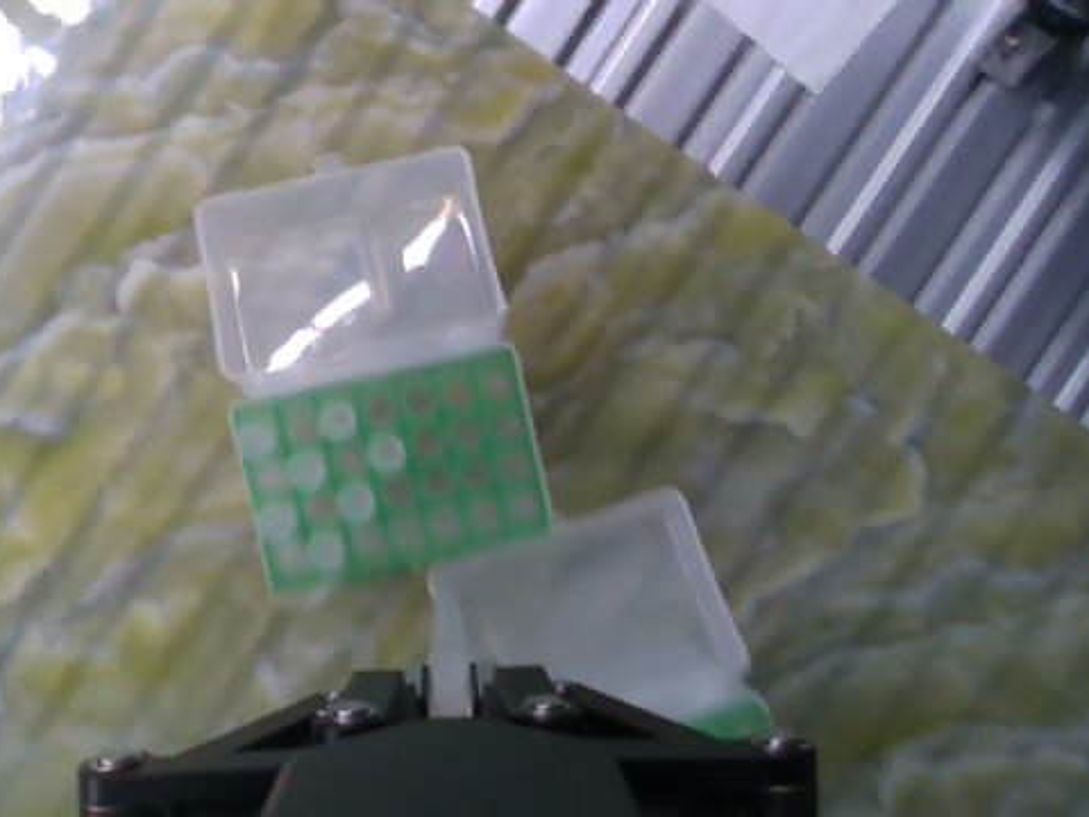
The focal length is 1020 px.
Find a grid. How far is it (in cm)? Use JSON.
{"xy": [393, 461], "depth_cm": 42.2}
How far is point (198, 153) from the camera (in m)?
0.551
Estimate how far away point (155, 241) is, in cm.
55.2
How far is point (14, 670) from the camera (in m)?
0.562
